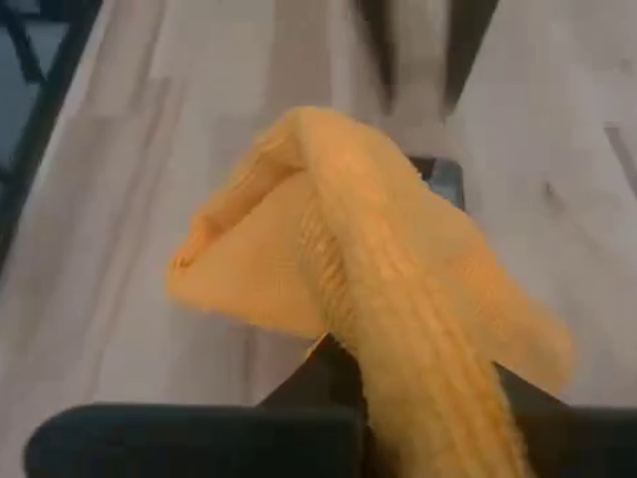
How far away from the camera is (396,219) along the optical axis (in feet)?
0.277

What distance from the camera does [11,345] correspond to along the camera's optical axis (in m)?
0.208

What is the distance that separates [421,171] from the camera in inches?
9.99

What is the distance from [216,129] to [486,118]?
17.7 cm

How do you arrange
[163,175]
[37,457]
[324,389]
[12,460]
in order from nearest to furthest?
1. [37,457]
2. [324,389]
3. [12,460]
4. [163,175]

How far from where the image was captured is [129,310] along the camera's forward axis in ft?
0.708

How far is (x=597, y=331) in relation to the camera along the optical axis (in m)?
0.204

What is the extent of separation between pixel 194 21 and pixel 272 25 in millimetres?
63

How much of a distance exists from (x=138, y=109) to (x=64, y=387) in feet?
0.593

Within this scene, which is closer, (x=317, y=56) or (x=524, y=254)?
(x=524, y=254)

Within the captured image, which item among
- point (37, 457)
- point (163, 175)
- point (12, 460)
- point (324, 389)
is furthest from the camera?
point (163, 175)

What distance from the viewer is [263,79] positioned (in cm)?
30.7

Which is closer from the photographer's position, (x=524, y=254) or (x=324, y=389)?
(x=324, y=389)

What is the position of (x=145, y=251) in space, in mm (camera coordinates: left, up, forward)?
(92, -7, 234)

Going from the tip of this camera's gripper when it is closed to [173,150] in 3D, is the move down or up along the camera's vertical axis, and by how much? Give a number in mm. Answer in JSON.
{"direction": "up", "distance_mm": 74}

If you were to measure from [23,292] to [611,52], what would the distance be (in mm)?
420

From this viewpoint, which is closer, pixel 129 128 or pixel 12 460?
pixel 12 460

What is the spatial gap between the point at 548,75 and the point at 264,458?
34.6 cm

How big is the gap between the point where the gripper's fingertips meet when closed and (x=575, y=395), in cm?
14.0

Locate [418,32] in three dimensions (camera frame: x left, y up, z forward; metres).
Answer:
(-0.078, 0.160, 0.329)

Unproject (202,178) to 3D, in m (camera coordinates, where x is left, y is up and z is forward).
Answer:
(0.069, 0.036, 0.259)

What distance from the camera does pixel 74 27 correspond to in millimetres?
344

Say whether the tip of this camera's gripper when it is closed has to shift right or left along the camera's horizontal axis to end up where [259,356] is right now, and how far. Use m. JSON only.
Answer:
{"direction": "left", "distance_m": 0.043}

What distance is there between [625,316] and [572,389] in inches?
2.02

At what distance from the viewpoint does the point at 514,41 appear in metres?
0.323

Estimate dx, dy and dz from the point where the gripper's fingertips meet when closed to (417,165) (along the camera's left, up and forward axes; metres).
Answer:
(-0.044, 0.063, 0.149)

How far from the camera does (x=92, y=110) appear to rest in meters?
0.293
